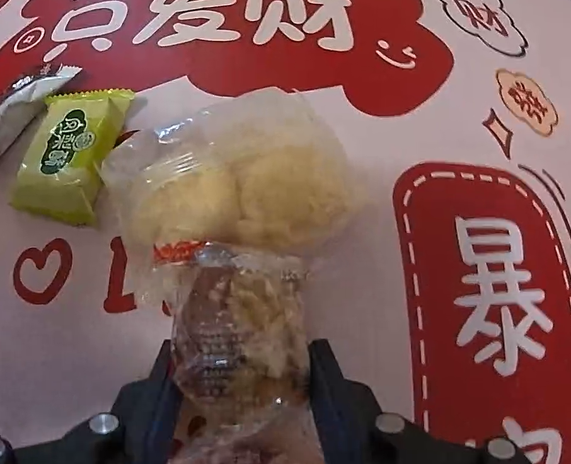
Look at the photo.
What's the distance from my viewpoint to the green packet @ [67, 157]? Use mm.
About 142 millimeters
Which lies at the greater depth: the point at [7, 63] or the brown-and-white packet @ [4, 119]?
The point at [7, 63]
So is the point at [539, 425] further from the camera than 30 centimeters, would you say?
Nope
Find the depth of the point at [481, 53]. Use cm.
About 22.1 centimeters
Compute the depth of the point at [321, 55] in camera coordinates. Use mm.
About 201 millimeters
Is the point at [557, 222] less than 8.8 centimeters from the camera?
Nope
